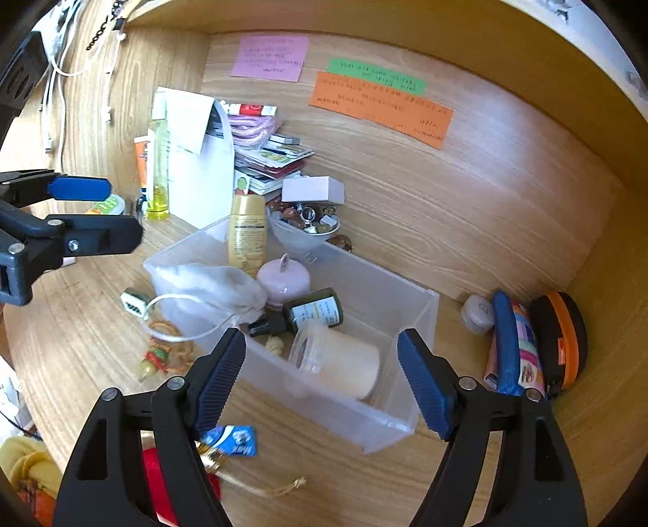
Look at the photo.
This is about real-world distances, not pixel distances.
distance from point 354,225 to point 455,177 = 7 in
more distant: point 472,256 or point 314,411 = point 472,256
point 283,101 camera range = 14 in
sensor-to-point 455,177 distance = 12 in
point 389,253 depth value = 16 in
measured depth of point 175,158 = 13 in
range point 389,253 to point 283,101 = 12 in
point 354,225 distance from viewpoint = 16 in
